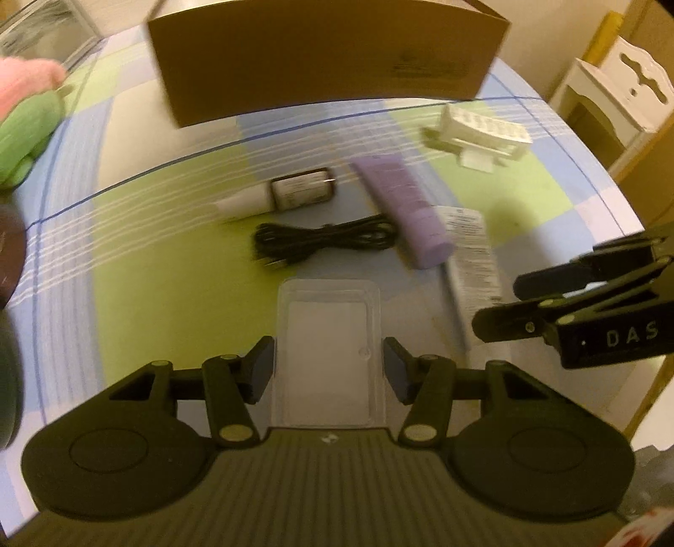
Is the width of the small bottle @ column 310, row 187 larger than 5 cm?
No
To reach the small bottle, which vertical direction in the picture must the brown box @ column 239, row 56 travel?
down
